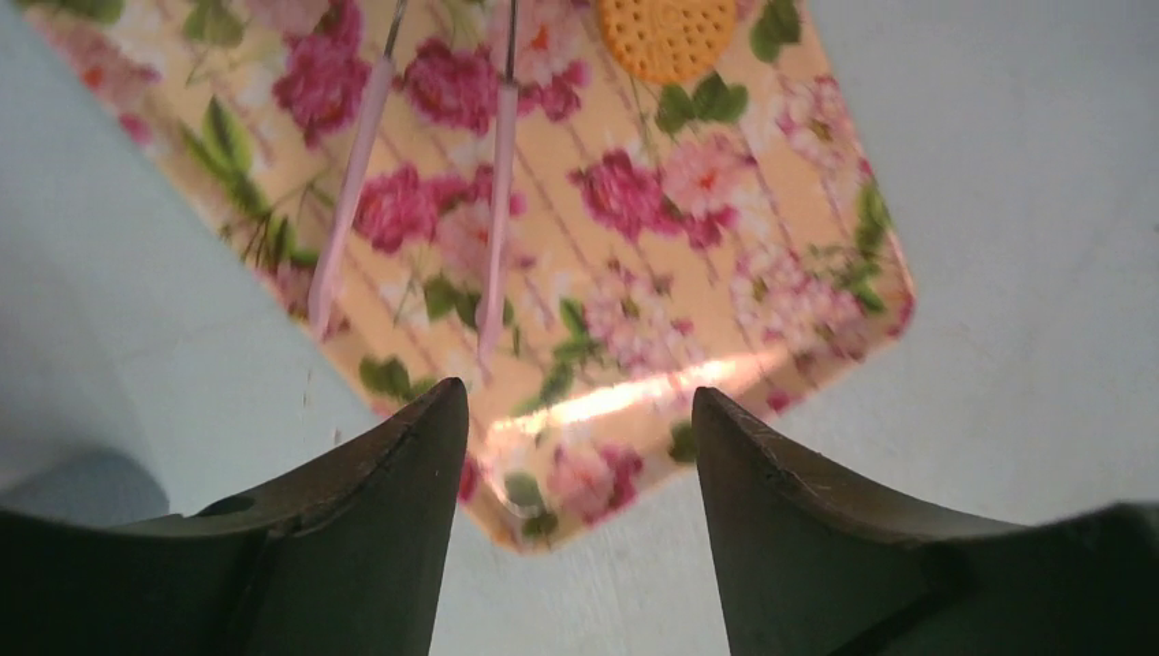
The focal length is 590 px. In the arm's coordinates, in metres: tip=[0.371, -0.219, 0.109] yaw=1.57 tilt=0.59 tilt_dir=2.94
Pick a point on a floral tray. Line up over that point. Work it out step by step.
Floral tray: pixel (705, 269)
Where the gripper would land: (546, 303)
Gap right in the image ~ 0.066 m
Gap up in the image ~ 0.012 m
Image right, in the arm's axes = (cos(yaw), sin(yaw)) = (cos(1.57), sin(1.57)) = (0.001, 1.000)
Image up, in the arm's axes = (-sin(yaw), cos(yaw)) = (-1.000, 0.001)
Move = gap right * image right + gap up * image up = 0.066 * (0.001, 1.000) + 0.012 * (-1.000, 0.001) = (-0.012, 0.066) m
New position = tip + move = (0.371, -0.219) + (-0.012, 0.066) = (0.359, -0.153) m
Distance to move = sqrt((-0.012)**2 + 0.066**2) = 0.067 m
Lined up before the move (within 0.02 m)? 0.067 >= 0.02, so no
